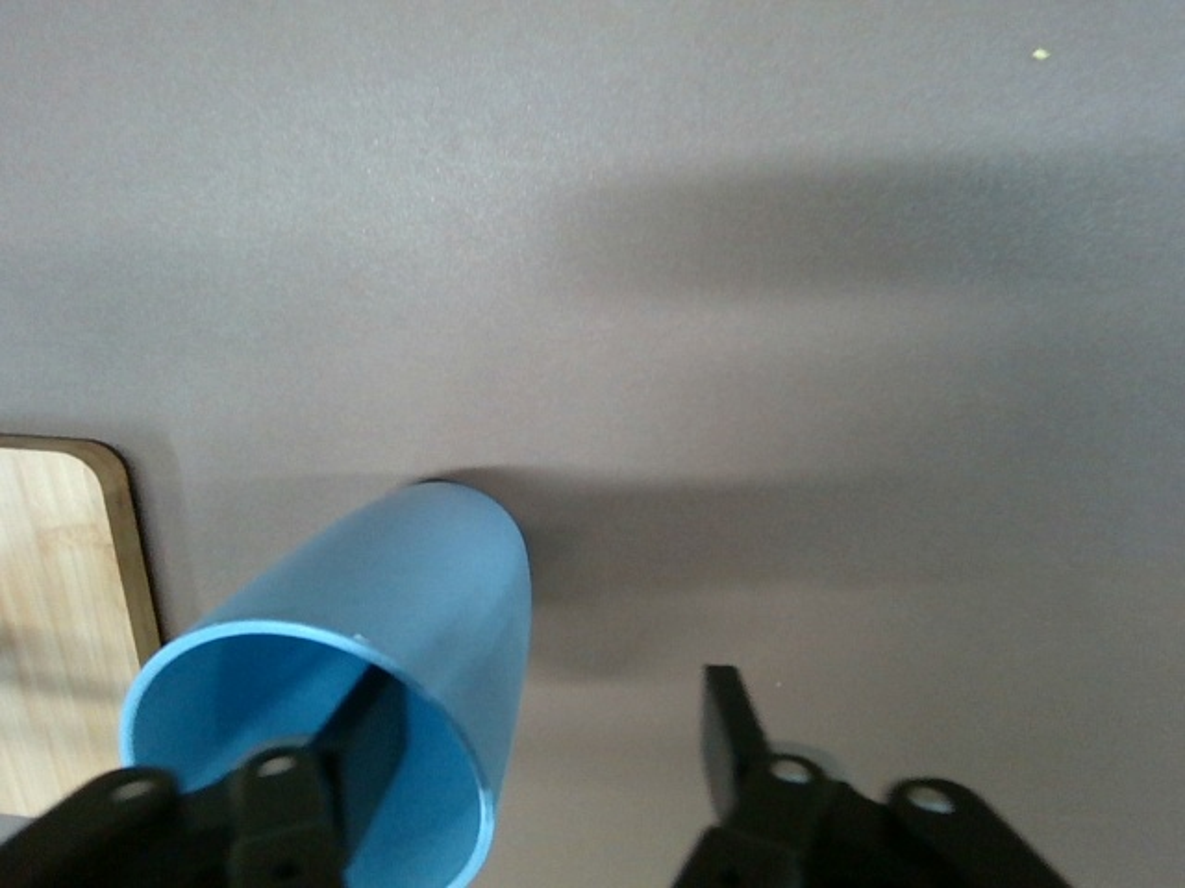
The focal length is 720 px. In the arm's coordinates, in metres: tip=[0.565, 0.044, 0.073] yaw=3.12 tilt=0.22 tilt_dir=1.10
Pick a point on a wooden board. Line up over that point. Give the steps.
Wooden board: at (56, 591)
Spot straight below the gripper: (589, 571)
Gap right in the picture ≈ -0.186 m
Gap up in the picture ≈ -0.007 m
Picture right, in the arm's axes = (cos(yaw), sin(yaw)) = (cos(3.12), sin(3.12)) = (-1.000, 0.022)
Picture up, in the arm's axes = (-sin(yaw), cos(yaw)) = (-0.022, -1.000)
Move = gap right · picture right + gap up · picture up = -0.186 · (-1.000, 0.022) + (-0.007) · (-0.022, -1.000) = (0.186, 0.003) m
Goal = tip + move = (0.565, 0.044) + (0.186, 0.003) = (0.751, 0.047) m
Length of the move = √(0.186² + 0.003²) = 0.186 m
Lined up already (within 0.02 m)? 0.186 ≥ 0.02, so no
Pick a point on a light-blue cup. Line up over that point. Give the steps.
Light-blue cup: at (382, 648)
Spot straight below the gripper: (589, 571)
Gap right in the picture ≈ -0.027 m
Gap up in the picture ≈ 0.034 m (measured in the arm's xy plane; from this camera angle, the point appears below the landing spot)
Picture right, in the arm's axes = (cos(yaw), sin(yaw)) = (cos(3.12), sin(3.12)) = (-1.000, 0.022)
Picture up, in the arm's axes = (-sin(yaw), cos(yaw)) = (-0.022, -1.000)
Move = gap right · picture right + gap up · picture up = -0.027 · (-1.000, 0.022) + 0.034 · (-0.022, -1.000) = (0.026, -0.035) m
Goal = tip + move = (0.565, 0.044) + (0.026, -0.035) = (0.591, 0.009) m
Length of the move = √(0.026² + (-0.035)²) = 0.044 m
Lined up already (within 0.02 m)? 0.044 ≥ 0.02, so no
